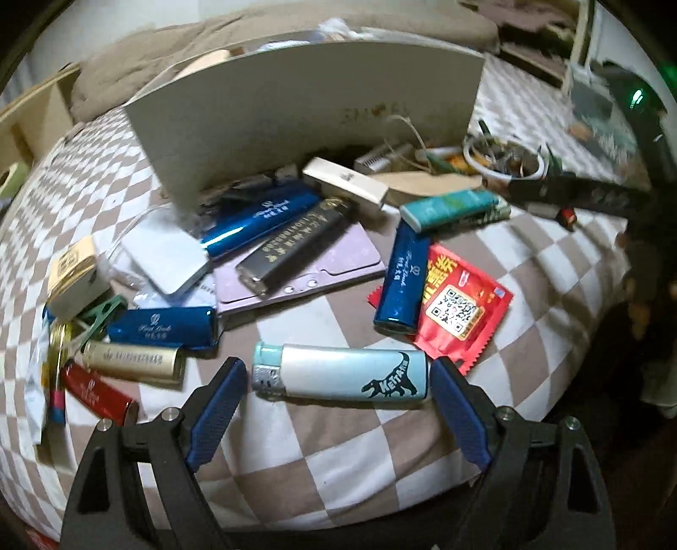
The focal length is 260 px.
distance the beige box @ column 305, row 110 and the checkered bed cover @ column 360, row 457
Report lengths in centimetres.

approx 21.5 cm

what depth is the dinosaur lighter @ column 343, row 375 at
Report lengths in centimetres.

10.6 cm.

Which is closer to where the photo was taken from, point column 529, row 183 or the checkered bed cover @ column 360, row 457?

Pretty sure it's the checkered bed cover @ column 360, row 457.

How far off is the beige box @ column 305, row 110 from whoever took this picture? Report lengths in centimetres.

15.4 cm or so.

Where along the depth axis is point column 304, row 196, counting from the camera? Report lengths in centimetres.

Roughly 15.9 cm from the viewpoint.

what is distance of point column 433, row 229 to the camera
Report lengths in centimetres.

I'd say 15.0 cm.

